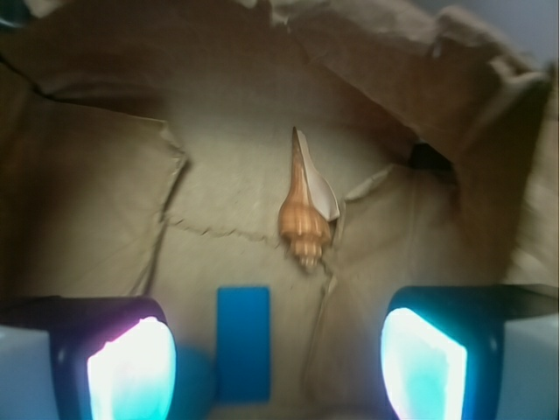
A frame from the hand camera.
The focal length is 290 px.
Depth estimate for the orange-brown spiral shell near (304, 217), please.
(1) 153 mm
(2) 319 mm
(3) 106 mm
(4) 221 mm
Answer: 1
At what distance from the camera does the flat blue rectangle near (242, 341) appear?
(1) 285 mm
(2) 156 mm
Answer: 2
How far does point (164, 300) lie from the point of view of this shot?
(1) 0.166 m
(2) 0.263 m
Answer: 1
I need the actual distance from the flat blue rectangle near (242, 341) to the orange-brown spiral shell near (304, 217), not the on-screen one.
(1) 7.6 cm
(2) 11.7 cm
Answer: 1
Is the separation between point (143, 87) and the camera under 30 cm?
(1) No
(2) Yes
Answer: 2
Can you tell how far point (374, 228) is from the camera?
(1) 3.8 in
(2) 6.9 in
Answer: 2
